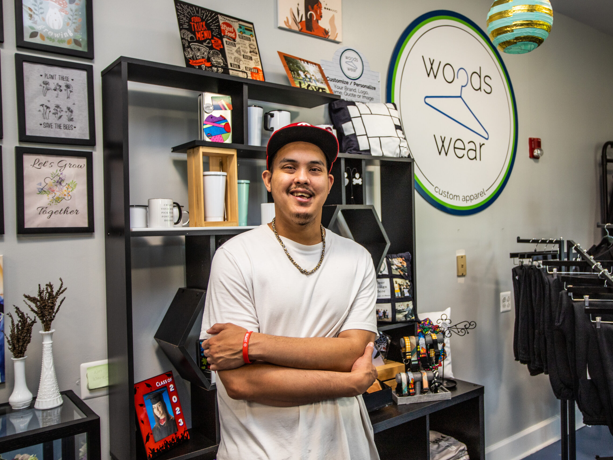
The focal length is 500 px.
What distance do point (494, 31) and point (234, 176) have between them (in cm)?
118

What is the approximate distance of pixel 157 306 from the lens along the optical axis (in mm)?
1829

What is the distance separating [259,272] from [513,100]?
8.61ft

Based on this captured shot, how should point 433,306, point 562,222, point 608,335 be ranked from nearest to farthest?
point 608,335 → point 433,306 → point 562,222

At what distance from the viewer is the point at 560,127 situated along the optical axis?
3.61m

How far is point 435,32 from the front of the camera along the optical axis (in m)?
2.82

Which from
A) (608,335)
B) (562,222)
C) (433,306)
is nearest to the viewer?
(608,335)

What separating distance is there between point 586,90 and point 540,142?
87 centimetres

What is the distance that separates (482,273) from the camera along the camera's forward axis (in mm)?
3051

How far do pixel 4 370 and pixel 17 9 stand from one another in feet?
3.67

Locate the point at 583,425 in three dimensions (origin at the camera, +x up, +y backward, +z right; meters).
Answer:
(-1.47, -3.66, 2.08)

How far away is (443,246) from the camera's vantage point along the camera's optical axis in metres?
2.83

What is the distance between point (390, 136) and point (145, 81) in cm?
102

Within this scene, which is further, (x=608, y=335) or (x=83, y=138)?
(x=608, y=335)

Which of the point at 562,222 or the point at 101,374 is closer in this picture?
the point at 101,374

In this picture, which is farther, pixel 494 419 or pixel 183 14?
pixel 494 419

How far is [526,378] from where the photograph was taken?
3.32 metres

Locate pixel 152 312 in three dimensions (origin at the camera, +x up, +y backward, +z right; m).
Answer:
(-0.30, -1.82, -0.56)

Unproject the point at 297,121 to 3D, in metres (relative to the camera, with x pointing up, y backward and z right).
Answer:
(0.49, -2.23, -0.04)

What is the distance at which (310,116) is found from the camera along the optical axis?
2.26 meters

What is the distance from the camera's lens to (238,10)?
81.0 inches

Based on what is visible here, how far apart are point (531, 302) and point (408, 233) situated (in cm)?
92

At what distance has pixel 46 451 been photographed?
4.31 feet
